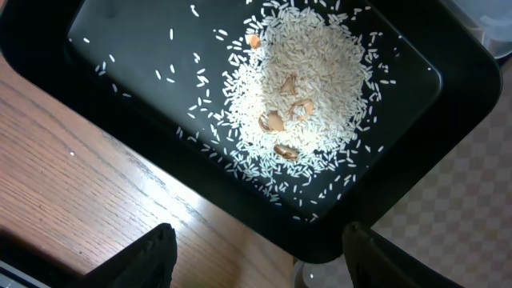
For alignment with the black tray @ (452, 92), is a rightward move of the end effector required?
Yes
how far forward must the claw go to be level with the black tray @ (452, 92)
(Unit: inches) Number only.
4.8
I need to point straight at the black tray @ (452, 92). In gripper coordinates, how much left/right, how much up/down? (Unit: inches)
right by 5.8, then up by 0.9
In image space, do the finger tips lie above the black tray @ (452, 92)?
No
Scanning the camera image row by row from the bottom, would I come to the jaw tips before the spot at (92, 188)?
Yes
